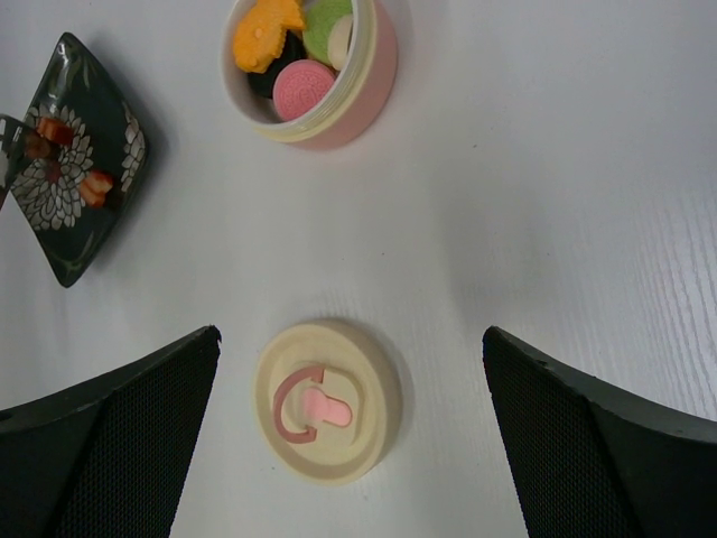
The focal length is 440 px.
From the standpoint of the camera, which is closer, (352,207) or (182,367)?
(182,367)

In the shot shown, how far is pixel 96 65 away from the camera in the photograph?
1.349 ft

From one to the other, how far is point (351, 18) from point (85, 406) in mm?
256

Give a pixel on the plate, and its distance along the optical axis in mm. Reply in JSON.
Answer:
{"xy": [78, 224], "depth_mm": 455}

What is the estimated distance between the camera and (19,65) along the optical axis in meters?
0.520

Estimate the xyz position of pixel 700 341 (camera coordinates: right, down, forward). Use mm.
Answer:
(174, 35, 220)

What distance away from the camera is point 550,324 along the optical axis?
9.96 inches

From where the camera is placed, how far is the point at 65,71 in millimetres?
434

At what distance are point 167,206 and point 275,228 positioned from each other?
0.418 feet

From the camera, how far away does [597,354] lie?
0.794 ft

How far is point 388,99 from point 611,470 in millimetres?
270

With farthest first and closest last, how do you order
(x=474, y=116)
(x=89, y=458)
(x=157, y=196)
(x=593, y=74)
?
(x=157, y=196) → (x=474, y=116) → (x=593, y=74) → (x=89, y=458)

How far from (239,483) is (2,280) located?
429 millimetres

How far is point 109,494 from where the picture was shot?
3.32 inches

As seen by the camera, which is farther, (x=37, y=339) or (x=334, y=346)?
(x=37, y=339)

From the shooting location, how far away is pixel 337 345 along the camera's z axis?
0.992 ft

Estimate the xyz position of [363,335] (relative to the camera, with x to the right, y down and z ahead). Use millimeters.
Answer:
(4, 44, 307)

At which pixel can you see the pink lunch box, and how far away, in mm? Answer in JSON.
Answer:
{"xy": [364, 80], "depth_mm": 261}

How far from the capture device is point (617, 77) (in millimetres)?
234
